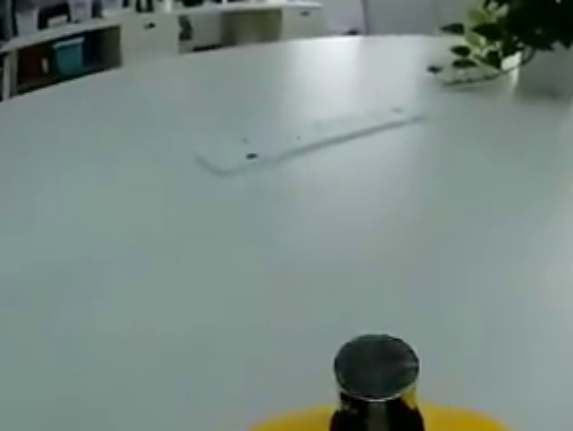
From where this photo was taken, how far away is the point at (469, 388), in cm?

16.3 centimeters.

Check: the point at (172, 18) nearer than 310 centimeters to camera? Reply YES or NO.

YES.

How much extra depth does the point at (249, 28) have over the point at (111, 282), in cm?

301.0 centimeters.

